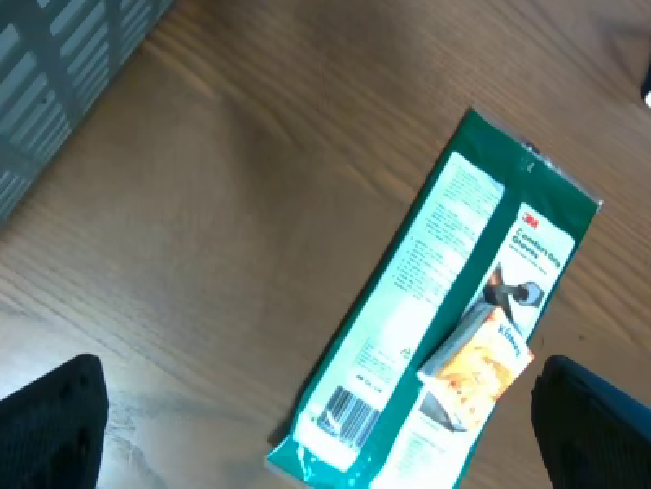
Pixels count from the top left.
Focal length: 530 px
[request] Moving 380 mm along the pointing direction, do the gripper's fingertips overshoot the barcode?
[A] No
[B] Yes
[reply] [B] Yes
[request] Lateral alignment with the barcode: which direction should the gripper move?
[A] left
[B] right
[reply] [B] right
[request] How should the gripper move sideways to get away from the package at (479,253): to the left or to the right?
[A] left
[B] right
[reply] [A] left
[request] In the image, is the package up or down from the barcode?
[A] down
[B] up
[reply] [B] up
